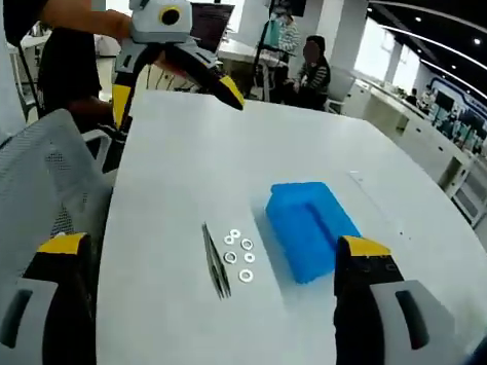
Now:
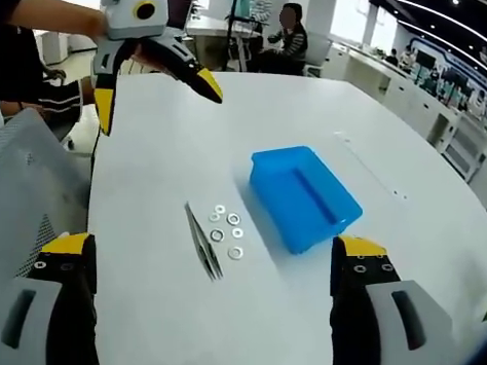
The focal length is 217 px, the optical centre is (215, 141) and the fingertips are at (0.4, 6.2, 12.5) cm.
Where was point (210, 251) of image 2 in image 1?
[222, 271]
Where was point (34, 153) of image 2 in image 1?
[60, 153]
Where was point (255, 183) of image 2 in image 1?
[270, 213]
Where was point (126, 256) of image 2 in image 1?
[141, 267]
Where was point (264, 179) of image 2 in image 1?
[279, 210]
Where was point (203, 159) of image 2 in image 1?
[223, 184]
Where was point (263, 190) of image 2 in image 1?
[277, 220]
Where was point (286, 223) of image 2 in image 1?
[295, 253]
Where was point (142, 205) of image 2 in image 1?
[160, 220]
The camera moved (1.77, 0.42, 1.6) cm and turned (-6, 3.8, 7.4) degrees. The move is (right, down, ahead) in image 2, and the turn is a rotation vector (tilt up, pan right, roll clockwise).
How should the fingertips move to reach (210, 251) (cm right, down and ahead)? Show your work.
Same point in image 1: (222, 271)
Lens distortion: too large to triangulate
Depth ≈ 24.8 cm
Right of the camera ≈ -0.7 cm
Down from the camera ≈ 13.9 cm
Offset = (right, down, depth) - fingertips = (-0.7, 13.9, 24.8) - (0.4, 6.2, 12.5) = (-1.1, 7.7, 12.3) cm
Between the fingers? no
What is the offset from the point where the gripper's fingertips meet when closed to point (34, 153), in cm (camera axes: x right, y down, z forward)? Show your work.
Same point in image 1: (60, 153)
Lens distortion: too large to triangulate
Depth ≈ 21.7 cm
Right of the camera ≈ -24.5 cm
Down from the camera ≈ 1.7 cm
Offset = (right, down, depth) - fingertips = (-24.5, 1.7, 21.7) - (0.4, 6.2, 12.5) = (-24.9, -4.5, 9.2) cm
Between the fingers? no
